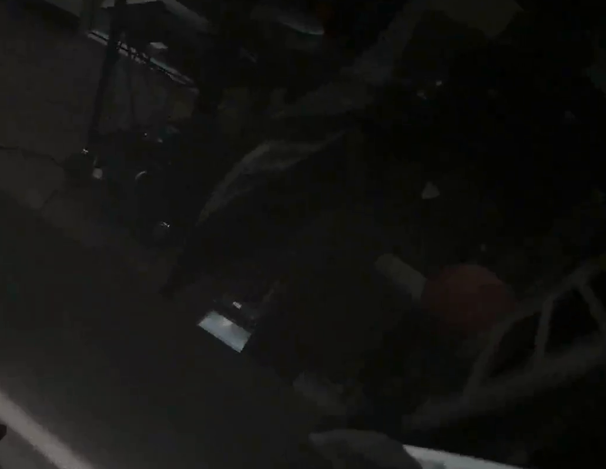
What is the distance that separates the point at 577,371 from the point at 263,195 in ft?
0.195

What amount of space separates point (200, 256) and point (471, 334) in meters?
0.052

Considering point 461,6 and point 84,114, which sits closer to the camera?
point 461,6

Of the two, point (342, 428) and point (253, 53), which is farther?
point (342, 428)

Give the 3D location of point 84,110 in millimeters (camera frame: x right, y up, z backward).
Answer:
(-43, 26, -111)

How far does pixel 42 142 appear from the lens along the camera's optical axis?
119 mm

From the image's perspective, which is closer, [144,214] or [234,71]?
[234,71]

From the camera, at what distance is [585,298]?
0.298 feet

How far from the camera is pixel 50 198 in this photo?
0.125m

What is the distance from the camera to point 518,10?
0.079 m

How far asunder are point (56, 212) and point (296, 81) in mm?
67

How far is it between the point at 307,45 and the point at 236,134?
2.0cm

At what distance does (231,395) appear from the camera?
0.129 meters

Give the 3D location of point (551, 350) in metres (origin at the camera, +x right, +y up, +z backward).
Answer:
(0.040, -0.018, -0.096)

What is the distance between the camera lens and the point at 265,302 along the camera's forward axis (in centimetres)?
11.4

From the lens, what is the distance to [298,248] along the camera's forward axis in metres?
0.106

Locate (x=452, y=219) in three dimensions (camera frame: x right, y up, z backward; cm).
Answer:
(2.3, 0.2, -9.4)

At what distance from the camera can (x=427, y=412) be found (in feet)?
0.362

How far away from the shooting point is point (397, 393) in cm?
11.1

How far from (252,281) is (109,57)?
0.051 metres

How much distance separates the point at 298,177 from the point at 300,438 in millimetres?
61
